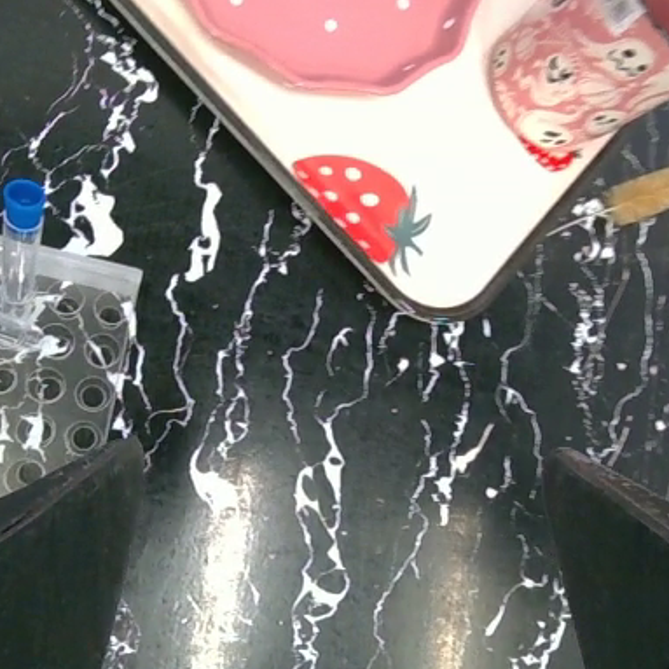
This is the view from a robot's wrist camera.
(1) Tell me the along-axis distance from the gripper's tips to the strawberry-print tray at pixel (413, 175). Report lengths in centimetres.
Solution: approx. 25.3 cm
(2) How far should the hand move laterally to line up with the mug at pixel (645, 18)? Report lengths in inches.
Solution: right 5.2 in
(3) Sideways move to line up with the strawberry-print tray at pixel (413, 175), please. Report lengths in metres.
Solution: right 0.033 m
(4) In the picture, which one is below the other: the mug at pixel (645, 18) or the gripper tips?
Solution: the gripper tips
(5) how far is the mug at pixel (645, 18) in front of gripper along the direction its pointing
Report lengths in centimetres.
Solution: approx. 23.9 cm
